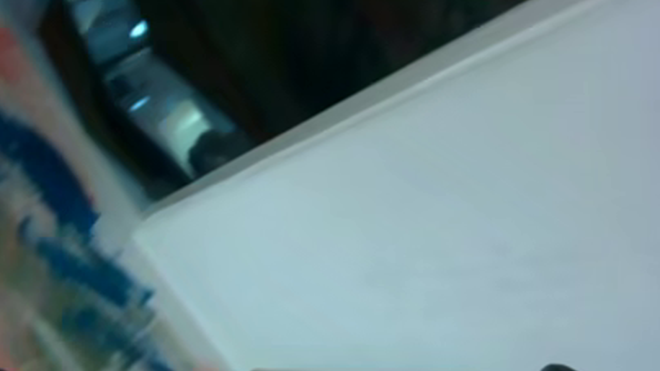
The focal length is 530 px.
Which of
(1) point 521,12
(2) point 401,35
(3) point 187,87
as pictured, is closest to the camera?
(1) point 521,12

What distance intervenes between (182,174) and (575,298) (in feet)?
2.668

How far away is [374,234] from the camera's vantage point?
2.345 ft

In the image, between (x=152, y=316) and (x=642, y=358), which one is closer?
(x=642, y=358)

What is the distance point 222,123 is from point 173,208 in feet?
0.695

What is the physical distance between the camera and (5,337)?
0.985 metres

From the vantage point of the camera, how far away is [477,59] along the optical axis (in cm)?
52.6

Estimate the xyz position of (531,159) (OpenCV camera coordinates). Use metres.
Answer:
(0.190, -0.024, 0.534)

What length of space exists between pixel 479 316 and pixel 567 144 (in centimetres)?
24.8

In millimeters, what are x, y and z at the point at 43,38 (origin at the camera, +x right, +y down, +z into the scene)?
(-668, -344, 1179)

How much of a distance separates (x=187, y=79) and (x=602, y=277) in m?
0.754

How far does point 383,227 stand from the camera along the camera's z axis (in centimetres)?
70.2

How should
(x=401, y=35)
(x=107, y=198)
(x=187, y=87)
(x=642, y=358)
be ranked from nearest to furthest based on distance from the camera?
(x=642, y=358) < (x=401, y=35) < (x=187, y=87) < (x=107, y=198)

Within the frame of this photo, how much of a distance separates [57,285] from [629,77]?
3.510ft

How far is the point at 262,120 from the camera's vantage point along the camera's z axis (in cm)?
92.3

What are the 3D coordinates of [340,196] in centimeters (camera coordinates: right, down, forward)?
(1.2, 1.6, 72.6)

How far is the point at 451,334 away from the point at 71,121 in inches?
37.36

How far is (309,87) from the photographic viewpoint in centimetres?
83.5

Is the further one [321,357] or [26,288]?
[26,288]

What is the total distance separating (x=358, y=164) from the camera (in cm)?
68.1

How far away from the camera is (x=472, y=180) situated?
58.6 centimetres

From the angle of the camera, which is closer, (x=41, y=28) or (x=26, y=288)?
(x=26, y=288)

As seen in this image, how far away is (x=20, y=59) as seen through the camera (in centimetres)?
111.9
